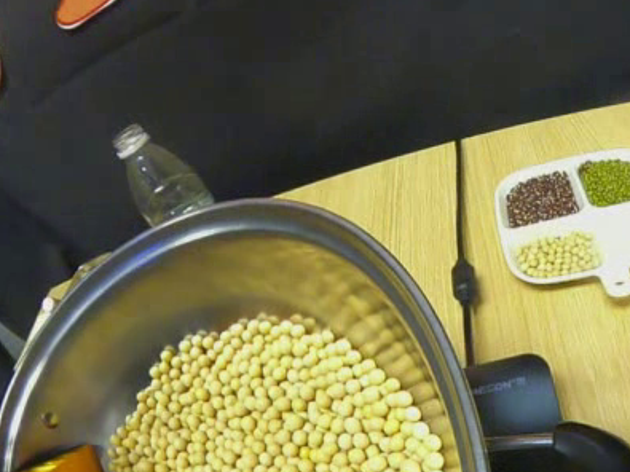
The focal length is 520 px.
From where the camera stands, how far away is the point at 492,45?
539 millimetres

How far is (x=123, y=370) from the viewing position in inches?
10.33

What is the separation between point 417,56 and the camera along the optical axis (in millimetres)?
570

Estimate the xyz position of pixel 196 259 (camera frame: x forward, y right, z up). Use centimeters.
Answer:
(23.4, -5.6, -1.0)

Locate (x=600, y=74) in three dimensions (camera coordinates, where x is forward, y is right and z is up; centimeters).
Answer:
(53.1, 32.6, 24.0)

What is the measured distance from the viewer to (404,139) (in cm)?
66.8

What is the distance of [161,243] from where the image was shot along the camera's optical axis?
237 millimetres

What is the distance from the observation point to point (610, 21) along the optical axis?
0.475m

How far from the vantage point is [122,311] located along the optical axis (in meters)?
0.254

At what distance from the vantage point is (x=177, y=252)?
0.772 feet

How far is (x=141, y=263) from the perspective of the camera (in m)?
0.243

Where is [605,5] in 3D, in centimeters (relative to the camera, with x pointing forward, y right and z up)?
(46.1, 28.9, 31.3)
